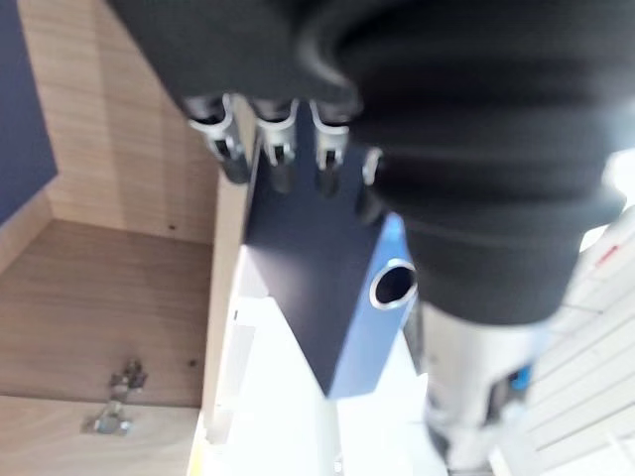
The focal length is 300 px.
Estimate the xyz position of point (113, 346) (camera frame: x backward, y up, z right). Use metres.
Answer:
(-0.479, -0.162, -0.338)

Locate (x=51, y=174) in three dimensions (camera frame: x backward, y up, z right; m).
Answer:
(-0.532, 0.126, -0.487)

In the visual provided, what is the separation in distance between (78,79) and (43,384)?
1.471 feet

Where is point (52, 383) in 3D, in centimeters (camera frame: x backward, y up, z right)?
(-42.0, -19.6, -38.7)

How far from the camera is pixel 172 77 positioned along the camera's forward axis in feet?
0.236

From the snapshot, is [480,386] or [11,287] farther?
[11,287]

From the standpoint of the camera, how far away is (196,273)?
62.1 centimetres

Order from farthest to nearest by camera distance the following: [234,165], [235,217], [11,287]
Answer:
[11,287] → [235,217] → [234,165]

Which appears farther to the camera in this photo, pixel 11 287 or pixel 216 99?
pixel 11 287

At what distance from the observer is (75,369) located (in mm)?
442

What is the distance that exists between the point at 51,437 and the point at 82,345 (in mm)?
127

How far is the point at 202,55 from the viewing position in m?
0.061

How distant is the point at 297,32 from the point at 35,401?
1.907 feet

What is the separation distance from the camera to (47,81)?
1.482ft

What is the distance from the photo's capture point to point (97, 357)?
46.1 cm

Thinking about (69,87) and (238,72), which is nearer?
(238,72)

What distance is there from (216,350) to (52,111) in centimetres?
50.1

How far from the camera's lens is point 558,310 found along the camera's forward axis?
0.212 ft

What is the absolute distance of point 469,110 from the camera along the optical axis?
34mm

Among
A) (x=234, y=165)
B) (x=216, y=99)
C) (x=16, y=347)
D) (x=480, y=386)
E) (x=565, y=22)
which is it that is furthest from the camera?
(x=16, y=347)

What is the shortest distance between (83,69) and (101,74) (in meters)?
0.024

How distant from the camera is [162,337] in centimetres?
51.3

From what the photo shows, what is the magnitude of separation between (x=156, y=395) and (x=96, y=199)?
15.74 inches
